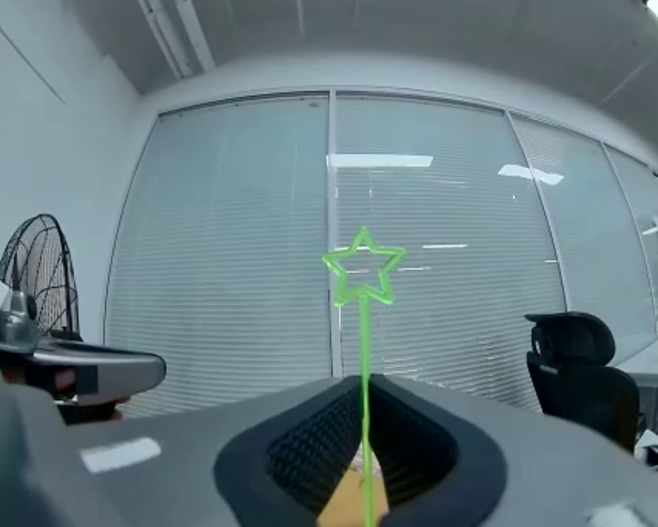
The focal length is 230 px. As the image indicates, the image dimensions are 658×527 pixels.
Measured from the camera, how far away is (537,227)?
2.897 ft

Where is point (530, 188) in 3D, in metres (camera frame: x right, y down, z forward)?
(1.070, -0.408, 0.939)

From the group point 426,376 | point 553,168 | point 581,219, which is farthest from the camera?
point 553,168

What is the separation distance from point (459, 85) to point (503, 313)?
1452mm

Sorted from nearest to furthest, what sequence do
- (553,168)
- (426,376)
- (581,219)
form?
(426,376), (581,219), (553,168)

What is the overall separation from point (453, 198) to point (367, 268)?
1.733 feet

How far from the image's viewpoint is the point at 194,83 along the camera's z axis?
1247 millimetres

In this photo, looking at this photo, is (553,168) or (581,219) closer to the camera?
(581,219)

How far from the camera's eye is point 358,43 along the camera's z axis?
1275 millimetres

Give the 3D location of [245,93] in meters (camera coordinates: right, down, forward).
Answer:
(-0.509, -0.972, 1.159)

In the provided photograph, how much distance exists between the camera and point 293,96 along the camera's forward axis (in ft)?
3.801

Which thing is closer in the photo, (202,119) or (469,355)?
(469,355)

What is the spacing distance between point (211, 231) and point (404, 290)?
0.840 meters

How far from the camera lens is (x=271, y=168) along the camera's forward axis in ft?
3.399

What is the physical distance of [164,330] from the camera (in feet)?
2.883

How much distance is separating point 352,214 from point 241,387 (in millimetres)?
802

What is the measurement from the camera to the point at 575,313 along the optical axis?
40.1 centimetres

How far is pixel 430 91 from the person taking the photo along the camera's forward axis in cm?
110.8

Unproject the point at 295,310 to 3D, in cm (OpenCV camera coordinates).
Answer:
(-12.9, 17.6, 87.3)

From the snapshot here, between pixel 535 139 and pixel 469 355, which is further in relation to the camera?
pixel 535 139

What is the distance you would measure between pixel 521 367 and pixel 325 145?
4.412 ft

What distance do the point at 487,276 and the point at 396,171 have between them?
2.032 feet

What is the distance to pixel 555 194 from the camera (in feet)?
3.027
